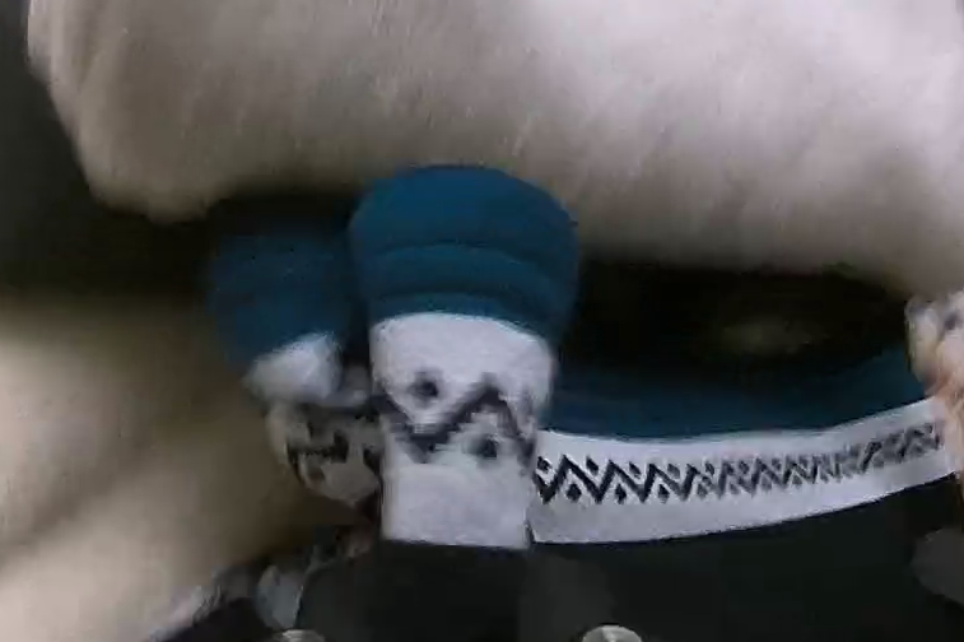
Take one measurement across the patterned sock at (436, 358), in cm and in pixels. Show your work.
Physical size ~ 2.5 cm
Edges: (371, 358), (554, 358)
Apparent size = 554 - 371 = 183 px
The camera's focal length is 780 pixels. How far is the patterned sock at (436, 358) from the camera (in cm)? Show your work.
Distance from the camera = focal length * physical size / apparent size = 780 * 2.5 / 183 = 10.7 cm
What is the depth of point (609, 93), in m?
0.123
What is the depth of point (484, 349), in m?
0.102
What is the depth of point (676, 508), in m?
0.148
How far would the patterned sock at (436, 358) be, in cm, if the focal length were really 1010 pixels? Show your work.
Distance from the camera = focal length * physical size / apparent size = 1010 * 2.5 / 183 = 13.8 cm
